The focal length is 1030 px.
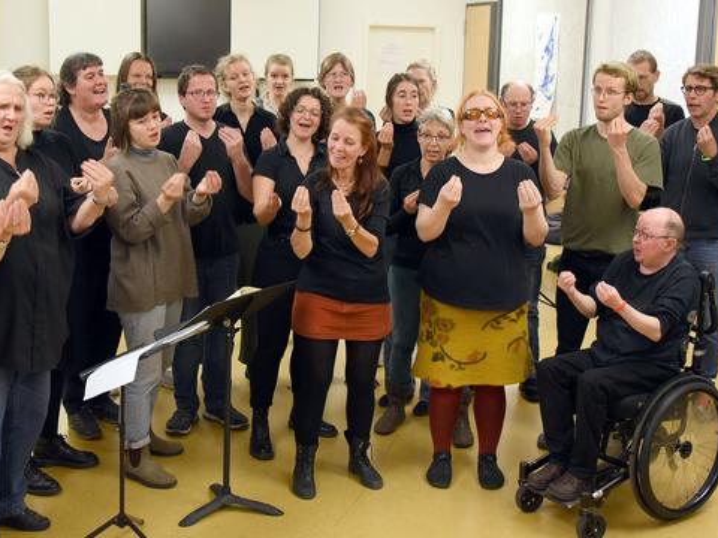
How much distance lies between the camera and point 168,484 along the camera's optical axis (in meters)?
3.79

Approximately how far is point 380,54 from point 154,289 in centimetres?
695

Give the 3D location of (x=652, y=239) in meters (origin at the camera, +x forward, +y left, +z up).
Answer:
(3.54, -1.01, 0.10)

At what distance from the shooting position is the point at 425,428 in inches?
175

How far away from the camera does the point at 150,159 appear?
12.1ft

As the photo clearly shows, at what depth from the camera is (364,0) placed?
1002 centimetres

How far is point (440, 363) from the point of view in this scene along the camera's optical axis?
12.5 feet

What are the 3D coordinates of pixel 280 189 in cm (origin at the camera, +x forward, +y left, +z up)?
(385, 29, 30)

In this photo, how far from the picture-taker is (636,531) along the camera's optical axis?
3.56 m

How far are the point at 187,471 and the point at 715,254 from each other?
252 centimetres

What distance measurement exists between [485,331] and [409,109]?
3.85 feet

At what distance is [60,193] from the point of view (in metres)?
3.26

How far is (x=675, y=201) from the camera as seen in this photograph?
4712 millimetres

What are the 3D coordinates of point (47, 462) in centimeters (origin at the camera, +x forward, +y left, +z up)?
(390, 117, -73)

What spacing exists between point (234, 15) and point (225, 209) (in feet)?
19.3

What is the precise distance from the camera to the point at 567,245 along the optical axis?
426 cm

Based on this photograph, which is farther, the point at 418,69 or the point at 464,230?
the point at 418,69

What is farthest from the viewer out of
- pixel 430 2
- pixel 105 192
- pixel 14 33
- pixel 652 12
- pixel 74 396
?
pixel 430 2

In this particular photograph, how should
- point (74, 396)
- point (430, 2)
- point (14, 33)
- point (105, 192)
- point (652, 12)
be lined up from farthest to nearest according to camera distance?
point (430, 2) → point (14, 33) → point (652, 12) → point (74, 396) → point (105, 192)

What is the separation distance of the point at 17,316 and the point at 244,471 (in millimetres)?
1246

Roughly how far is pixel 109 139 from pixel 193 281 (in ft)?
2.00

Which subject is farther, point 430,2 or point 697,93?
point 430,2

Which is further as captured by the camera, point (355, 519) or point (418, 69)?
point (418, 69)
